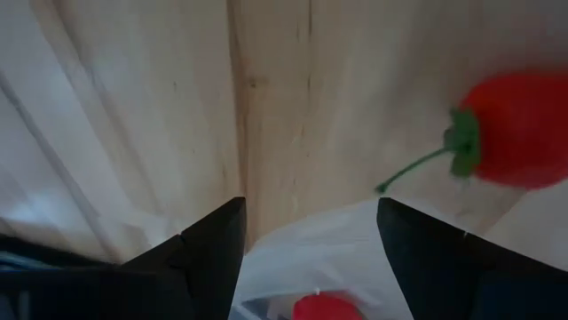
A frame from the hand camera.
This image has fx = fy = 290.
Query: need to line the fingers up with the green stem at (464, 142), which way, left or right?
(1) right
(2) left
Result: (1) right
